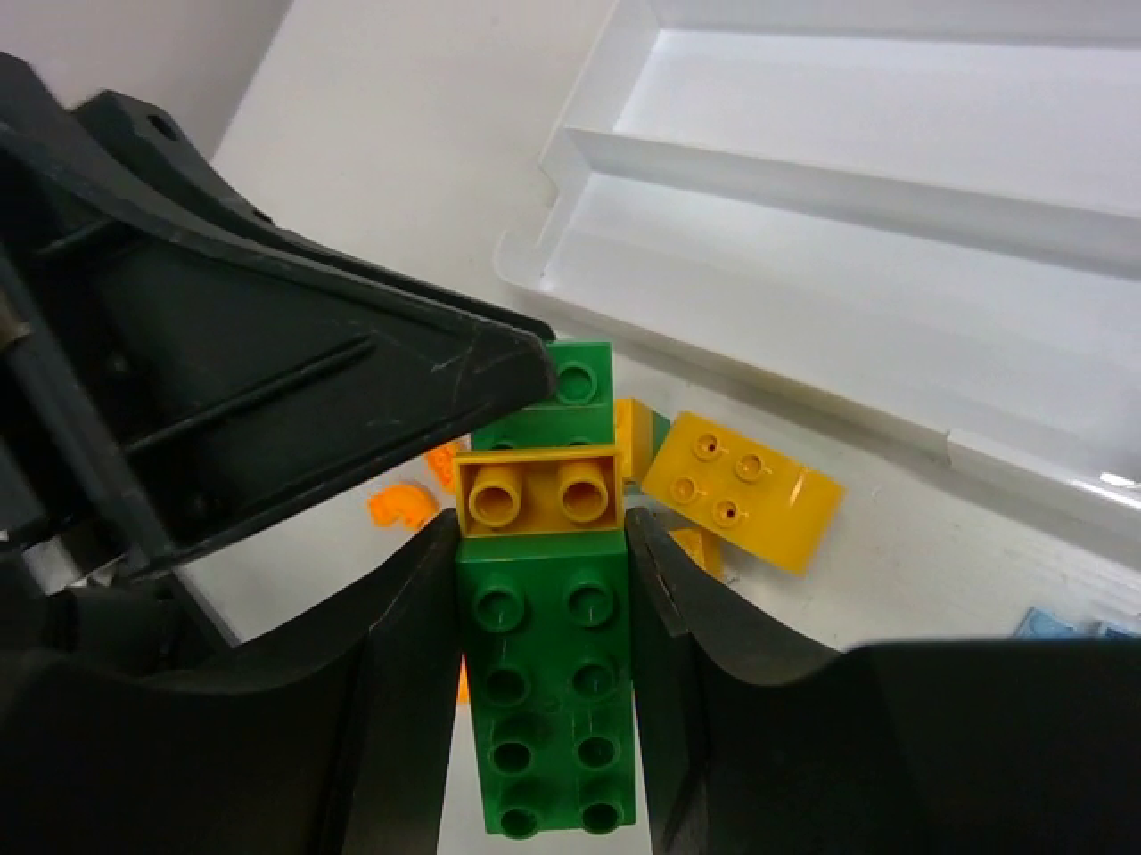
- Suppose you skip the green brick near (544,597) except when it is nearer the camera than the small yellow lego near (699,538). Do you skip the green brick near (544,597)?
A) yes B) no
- B)
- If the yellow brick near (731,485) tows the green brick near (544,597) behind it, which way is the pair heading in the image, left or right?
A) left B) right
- B)
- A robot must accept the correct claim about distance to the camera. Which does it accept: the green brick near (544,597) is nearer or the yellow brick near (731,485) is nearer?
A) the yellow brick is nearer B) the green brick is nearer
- B)
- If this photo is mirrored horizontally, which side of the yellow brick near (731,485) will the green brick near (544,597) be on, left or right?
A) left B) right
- B)
